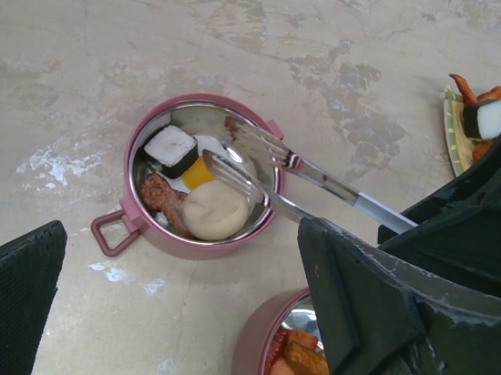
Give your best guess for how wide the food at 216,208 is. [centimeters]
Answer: 5.4 cm.
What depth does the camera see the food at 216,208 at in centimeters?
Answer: 33.2 cm.
